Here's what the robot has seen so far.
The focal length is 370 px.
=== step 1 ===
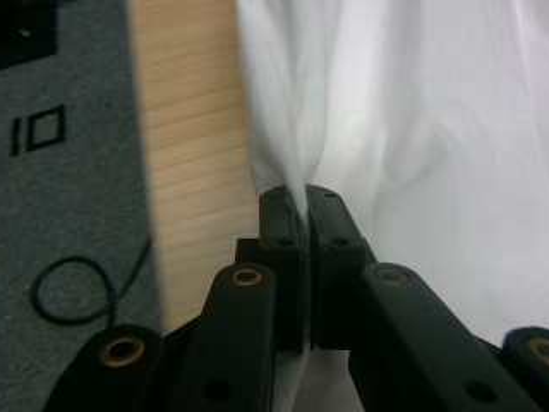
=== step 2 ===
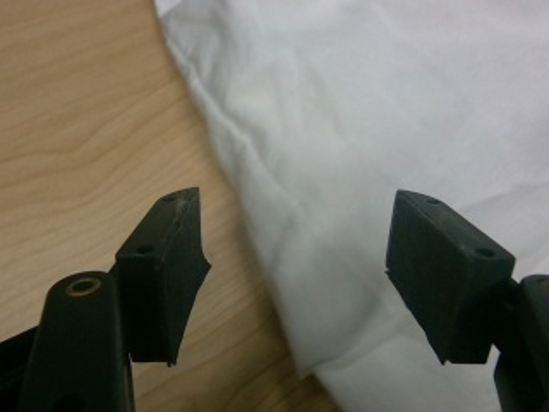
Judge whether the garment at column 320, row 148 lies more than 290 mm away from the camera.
no

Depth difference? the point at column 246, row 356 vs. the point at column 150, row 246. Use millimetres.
56 mm

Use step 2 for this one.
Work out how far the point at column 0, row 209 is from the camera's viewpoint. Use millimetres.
148 mm

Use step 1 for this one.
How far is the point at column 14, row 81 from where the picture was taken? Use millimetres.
1005 mm

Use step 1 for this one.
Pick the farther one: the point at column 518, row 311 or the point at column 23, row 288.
the point at column 23, row 288

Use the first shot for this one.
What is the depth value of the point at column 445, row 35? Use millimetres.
159 mm

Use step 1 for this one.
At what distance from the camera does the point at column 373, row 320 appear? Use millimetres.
66 mm

